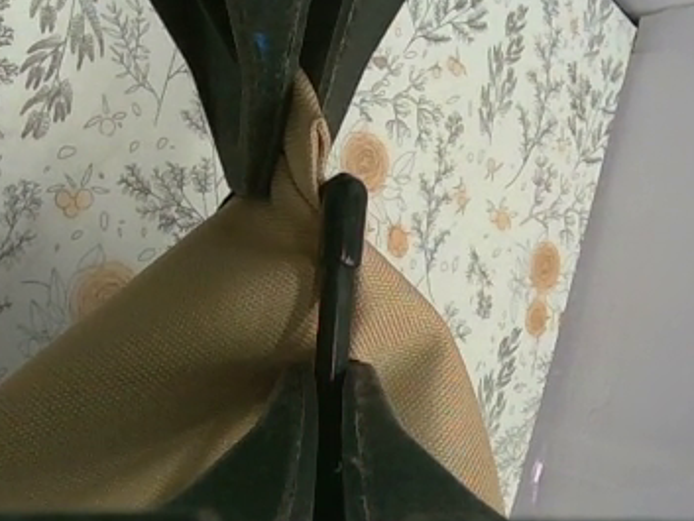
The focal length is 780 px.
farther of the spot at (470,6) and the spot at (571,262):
spot at (571,262)
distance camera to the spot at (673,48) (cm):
65.4
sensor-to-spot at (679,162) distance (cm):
61.5
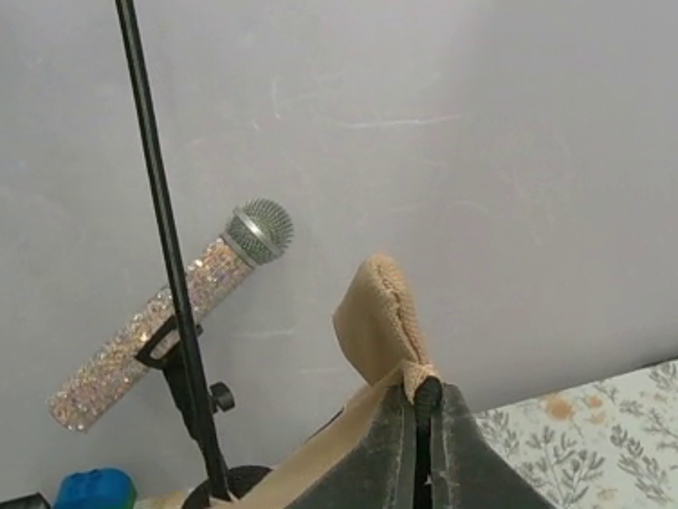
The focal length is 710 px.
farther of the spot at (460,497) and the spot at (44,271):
spot at (44,271)
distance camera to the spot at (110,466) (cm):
74.1
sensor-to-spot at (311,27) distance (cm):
56.6
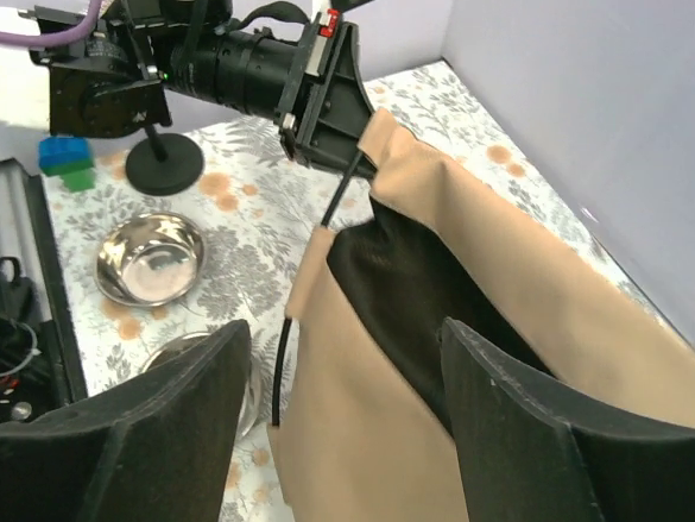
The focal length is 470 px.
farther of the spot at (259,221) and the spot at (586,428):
spot at (259,221)
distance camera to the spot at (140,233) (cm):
61.5
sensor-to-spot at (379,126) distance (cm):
33.3
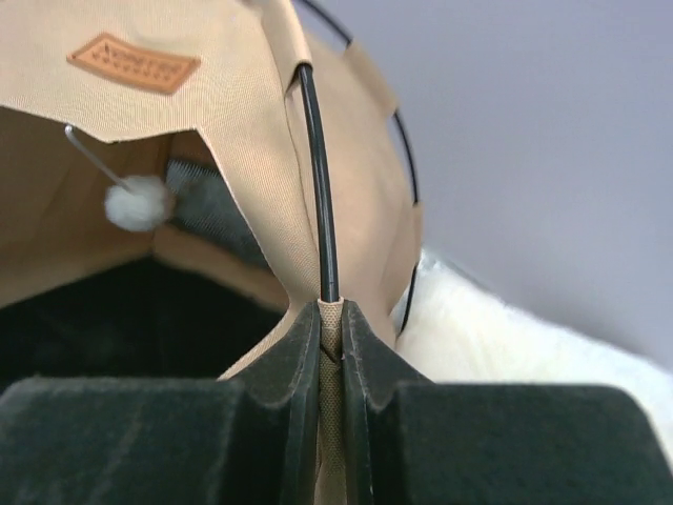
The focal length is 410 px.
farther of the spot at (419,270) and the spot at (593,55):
spot at (419,270)
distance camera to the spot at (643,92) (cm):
36.7
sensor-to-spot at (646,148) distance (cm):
39.0
